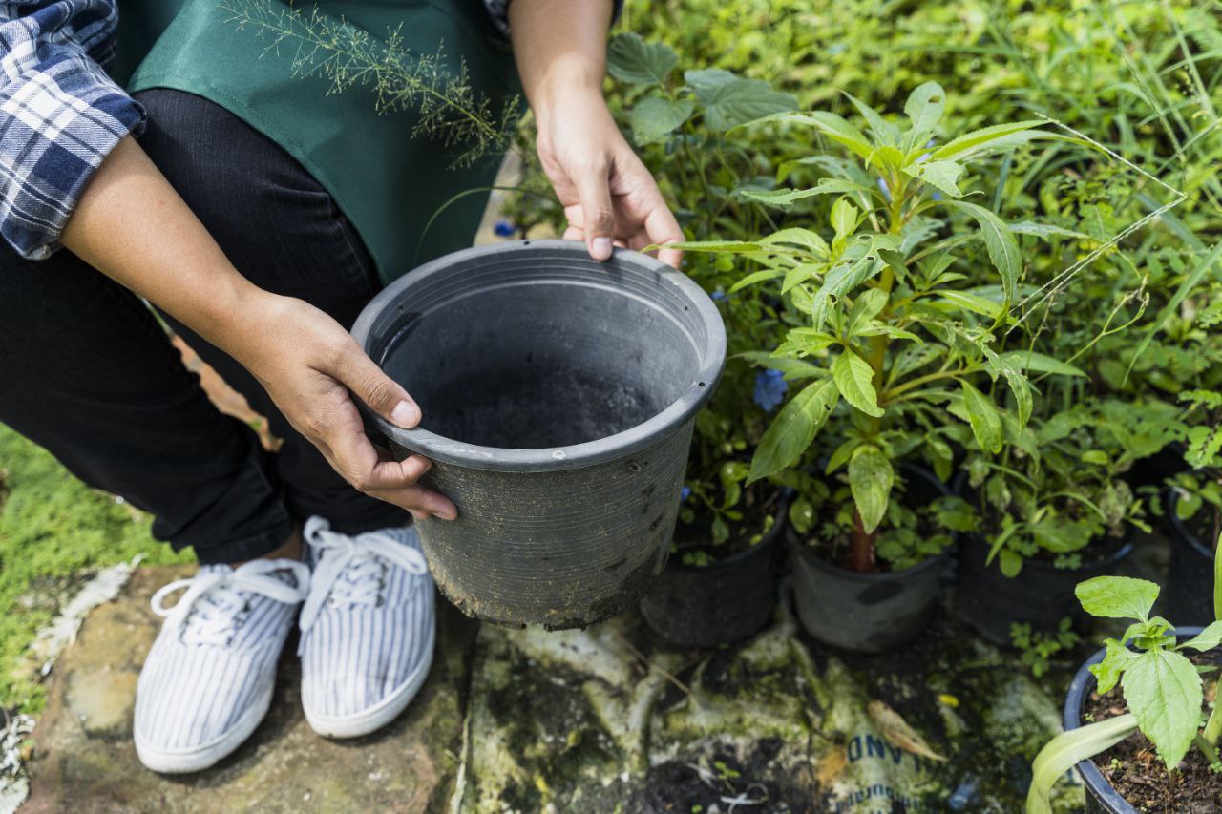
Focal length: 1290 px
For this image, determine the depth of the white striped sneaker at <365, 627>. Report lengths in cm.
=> 111.3 centimeters
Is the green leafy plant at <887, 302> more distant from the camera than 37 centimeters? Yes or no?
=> yes
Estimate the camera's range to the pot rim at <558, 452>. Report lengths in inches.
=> 32.0 inches
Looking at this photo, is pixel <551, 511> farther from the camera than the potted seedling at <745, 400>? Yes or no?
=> no
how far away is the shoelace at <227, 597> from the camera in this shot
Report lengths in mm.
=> 1134 millimeters
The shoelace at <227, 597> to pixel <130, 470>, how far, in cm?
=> 15.4 centimeters
